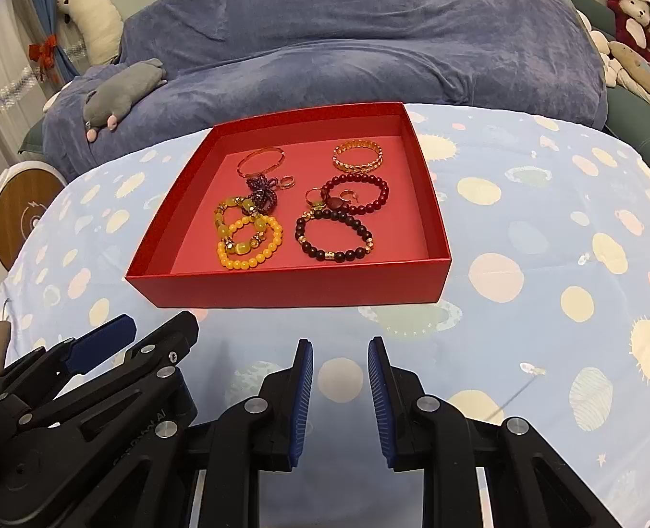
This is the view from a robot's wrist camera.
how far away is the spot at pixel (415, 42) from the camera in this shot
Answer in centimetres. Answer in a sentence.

The z-distance from the camera to the spot at pixel (415, 42) is 84.5cm.

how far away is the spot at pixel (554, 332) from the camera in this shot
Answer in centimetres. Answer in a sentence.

The z-distance from the camera to the spot at pixel (554, 332) is 16.9cm.

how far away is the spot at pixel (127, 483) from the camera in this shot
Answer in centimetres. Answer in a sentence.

The z-distance from the camera to the spot at pixel (127, 483) is 4.4cm.

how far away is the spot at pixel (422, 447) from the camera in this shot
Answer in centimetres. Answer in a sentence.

The z-distance from the camera to the spot at pixel (422, 447) is 6.3cm.

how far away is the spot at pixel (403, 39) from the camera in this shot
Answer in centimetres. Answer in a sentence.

The z-distance from the camera to the spot at pixel (403, 39) is 87.4cm.

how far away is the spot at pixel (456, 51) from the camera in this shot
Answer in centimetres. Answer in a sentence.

The z-distance from the camera to the spot at pixel (456, 51) is 74.5cm.

